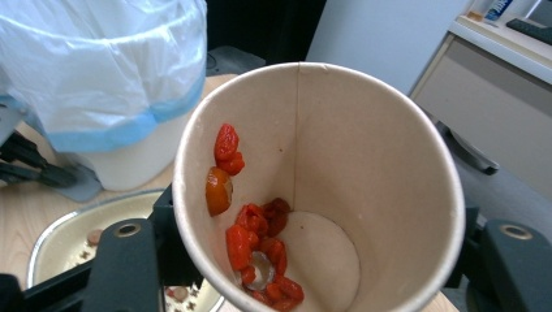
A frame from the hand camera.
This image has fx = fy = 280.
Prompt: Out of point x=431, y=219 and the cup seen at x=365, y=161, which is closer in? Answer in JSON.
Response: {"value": "point x=431, y=219"}

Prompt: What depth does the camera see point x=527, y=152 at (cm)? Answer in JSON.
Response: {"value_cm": 111.4}

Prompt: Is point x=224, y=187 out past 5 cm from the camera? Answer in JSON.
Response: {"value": true}

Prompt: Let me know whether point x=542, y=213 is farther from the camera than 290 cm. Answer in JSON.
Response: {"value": false}

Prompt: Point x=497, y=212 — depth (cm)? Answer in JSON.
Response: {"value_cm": 146.3}

